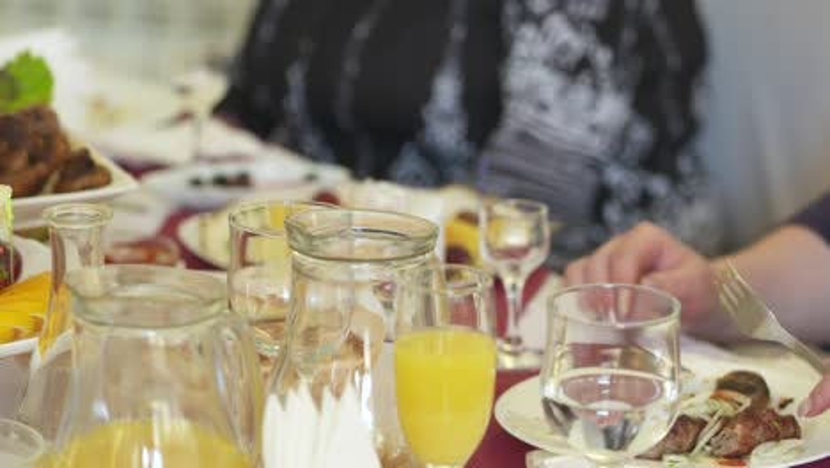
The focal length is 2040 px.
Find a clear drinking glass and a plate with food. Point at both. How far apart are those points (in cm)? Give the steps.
Clear drinking glass: pixel (57, 323), depth ≈ 142.1 cm
Plate with food: pixel (242, 179), depth ≈ 245.0 cm
Offset across the image ≈ 13.4 cm
Depth offset = 245.0 - 142.1 = 102.9 cm
Straight-line distance = √(offset across the image² + depth offset²) = √(13.4² + 102.9²) = 103.8 cm
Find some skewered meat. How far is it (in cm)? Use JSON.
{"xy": [735, 426], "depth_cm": 157.0}
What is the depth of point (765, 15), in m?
3.119
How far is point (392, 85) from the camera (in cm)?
309.3
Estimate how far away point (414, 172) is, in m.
3.146
